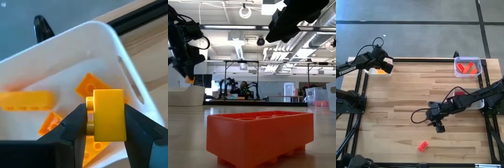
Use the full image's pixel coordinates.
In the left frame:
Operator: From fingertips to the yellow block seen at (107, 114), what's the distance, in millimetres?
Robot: Approximately 20 mm.
